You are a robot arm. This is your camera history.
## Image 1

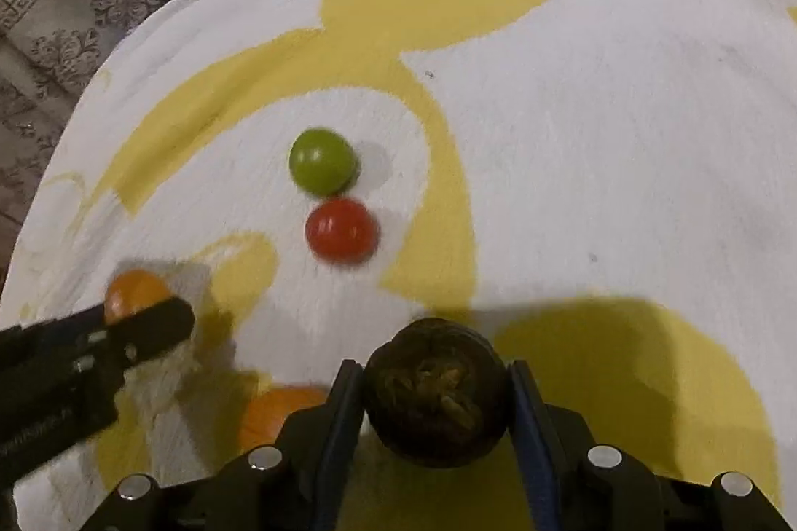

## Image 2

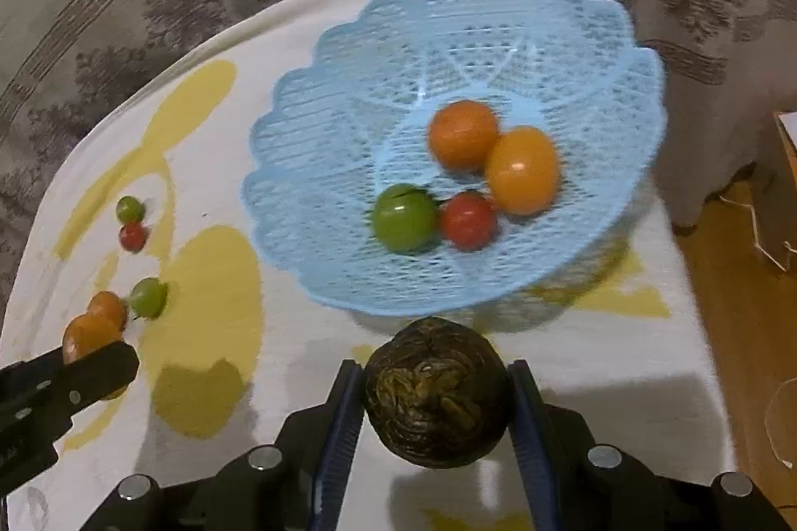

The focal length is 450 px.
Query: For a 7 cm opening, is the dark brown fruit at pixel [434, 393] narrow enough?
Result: yes
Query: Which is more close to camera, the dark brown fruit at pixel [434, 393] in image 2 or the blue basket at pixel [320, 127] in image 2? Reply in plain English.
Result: Going with the dark brown fruit.
